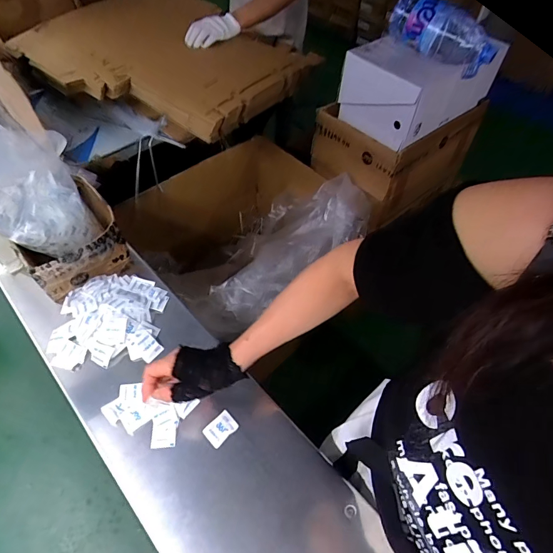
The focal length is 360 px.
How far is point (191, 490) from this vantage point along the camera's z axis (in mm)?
501

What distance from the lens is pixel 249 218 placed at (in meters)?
1.460

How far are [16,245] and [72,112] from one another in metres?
0.586

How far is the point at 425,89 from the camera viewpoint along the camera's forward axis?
2.525 feet

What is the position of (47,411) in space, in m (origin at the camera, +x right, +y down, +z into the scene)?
(-0.376, 0.223, 0.599)

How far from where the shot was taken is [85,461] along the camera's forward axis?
551mm

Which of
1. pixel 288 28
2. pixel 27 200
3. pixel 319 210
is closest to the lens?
pixel 27 200

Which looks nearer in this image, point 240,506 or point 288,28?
point 240,506

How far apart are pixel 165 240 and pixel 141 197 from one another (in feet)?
0.588

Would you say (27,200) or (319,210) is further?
(319,210)

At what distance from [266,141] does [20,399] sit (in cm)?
90.1

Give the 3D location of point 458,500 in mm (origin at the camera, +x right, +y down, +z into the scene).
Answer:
(121, 149, 242)

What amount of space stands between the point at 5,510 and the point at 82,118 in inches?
36.73

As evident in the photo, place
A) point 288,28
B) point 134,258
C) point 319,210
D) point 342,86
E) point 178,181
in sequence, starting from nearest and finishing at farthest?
point 134,258
point 342,86
point 319,210
point 178,181
point 288,28

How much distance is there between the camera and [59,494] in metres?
0.524

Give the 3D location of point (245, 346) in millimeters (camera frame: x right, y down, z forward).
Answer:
(-40, 89, 467)

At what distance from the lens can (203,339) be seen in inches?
25.30

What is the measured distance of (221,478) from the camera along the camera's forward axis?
509 mm

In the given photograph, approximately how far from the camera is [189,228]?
124.8 cm

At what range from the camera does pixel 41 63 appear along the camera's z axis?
101.8 cm

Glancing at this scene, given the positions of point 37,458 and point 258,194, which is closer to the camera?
point 37,458

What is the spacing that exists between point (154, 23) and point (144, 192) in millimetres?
483

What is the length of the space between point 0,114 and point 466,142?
138.5 centimetres
